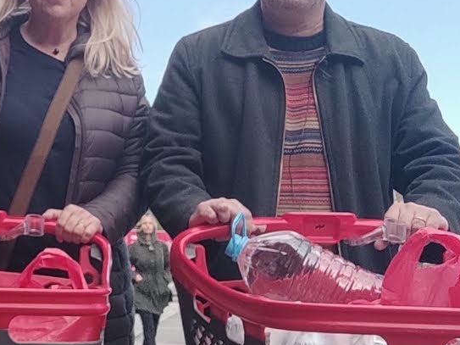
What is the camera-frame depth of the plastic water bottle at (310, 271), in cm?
157.4
